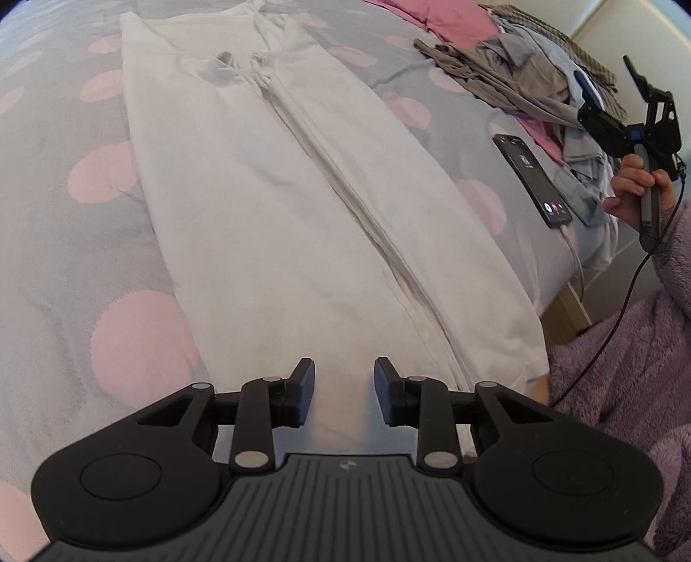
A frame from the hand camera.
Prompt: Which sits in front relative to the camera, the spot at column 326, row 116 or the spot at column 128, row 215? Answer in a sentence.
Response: Out of the spot at column 326, row 116 and the spot at column 128, row 215, closest to the camera is the spot at column 128, row 215.

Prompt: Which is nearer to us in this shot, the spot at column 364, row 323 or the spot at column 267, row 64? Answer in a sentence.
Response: For the spot at column 364, row 323 versus the spot at column 267, row 64, closer to the camera is the spot at column 364, row 323.

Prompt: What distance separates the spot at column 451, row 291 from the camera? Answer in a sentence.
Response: Judging by eye, the spot at column 451, row 291 is 23.6 cm from the camera.

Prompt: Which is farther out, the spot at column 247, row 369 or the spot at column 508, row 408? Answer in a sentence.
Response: Of the spot at column 247, row 369 and the spot at column 508, row 408, the one farther from the camera is the spot at column 247, row 369.

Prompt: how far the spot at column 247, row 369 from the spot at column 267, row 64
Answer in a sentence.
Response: The vector from the spot at column 247, row 369 to the spot at column 267, row 64 has a length of 31.5 cm.

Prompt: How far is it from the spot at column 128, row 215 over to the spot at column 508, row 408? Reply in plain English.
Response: Straight-line distance, the spot at column 128, row 215 to the spot at column 508, row 408: 24.6 cm.

